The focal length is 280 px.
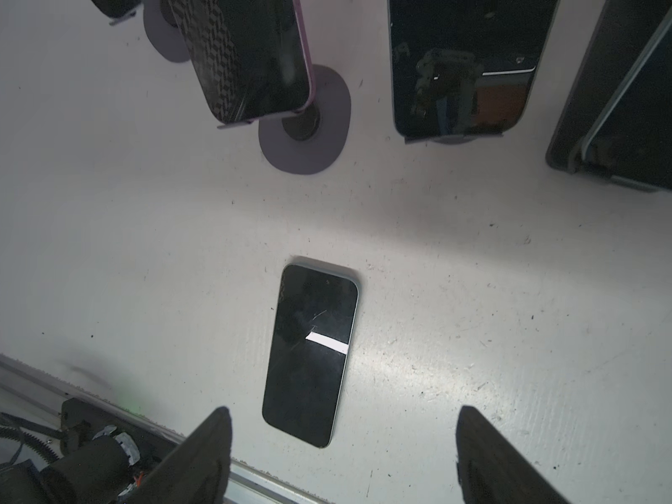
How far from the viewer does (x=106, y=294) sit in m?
0.315

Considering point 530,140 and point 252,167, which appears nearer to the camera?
point 530,140

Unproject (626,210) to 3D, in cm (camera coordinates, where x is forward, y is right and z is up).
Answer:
(17.9, 18.3, 2.5)

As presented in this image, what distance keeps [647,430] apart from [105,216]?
49.7 cm

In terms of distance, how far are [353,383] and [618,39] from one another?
27.5cm

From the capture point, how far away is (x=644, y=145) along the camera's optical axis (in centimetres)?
12.7

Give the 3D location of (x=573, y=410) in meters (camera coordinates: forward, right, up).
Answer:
(0.189, 0.163, -0.102)

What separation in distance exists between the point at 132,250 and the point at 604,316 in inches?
16.25

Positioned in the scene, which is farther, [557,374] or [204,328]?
[204,328]

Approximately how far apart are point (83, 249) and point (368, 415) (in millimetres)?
355

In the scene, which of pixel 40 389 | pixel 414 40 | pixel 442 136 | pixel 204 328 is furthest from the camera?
pixel 40 389

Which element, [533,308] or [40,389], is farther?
[40,389]

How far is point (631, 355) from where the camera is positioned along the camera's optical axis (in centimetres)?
17.9

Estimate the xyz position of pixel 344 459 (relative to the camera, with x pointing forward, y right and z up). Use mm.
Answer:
(237, 7, -169)

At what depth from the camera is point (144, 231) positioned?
0.295 m

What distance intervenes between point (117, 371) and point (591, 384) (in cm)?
44.3

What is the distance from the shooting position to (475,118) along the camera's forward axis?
0.517 ft

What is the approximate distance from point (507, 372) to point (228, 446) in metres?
0.196

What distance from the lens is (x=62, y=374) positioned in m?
0.344

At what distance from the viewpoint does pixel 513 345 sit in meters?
0.198

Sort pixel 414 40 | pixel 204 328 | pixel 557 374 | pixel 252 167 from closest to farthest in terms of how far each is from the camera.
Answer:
1. pixel 414 40
2. pixel 557 374
3. pixel 252 167
4. pixel 204 328

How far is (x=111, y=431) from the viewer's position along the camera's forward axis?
0.305m

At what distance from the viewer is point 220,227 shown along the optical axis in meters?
0.267
